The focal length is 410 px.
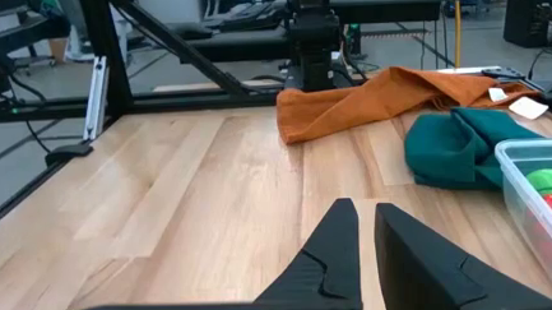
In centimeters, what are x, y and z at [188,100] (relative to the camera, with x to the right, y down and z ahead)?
(-16.0, -10.2, 78.3)

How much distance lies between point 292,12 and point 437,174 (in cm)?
40.2

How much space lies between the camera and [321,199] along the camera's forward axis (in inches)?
17.74

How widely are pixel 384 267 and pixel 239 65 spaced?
105.4 cm

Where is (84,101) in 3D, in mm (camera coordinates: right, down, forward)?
(-364, -103, 830)

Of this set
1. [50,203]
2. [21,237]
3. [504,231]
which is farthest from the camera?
[50,203]

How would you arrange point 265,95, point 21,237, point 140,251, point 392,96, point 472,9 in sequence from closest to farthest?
point 140,251 → point 21,237 → point 392,96 → point 265,95 → point 472,9

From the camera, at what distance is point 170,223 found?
0.443 meters

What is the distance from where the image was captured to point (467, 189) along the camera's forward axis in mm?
432

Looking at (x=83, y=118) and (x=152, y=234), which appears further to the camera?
(x=83, y=118)

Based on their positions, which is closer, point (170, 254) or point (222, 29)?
point (170, 254)

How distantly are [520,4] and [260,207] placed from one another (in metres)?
5.271

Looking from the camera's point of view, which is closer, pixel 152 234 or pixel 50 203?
pixel 152 234

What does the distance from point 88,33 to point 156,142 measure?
9.52 inches

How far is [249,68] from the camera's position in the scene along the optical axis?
1121 mm

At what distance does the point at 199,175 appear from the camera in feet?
1.761

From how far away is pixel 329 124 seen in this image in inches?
23.53

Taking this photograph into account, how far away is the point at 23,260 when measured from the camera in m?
0.413

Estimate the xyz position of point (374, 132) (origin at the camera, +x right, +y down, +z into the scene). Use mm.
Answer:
(146, -34, 602)

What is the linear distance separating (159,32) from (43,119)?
289 millimetres

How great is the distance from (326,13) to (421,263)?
26.65 inches

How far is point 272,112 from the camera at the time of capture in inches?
28.40

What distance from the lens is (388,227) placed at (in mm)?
90
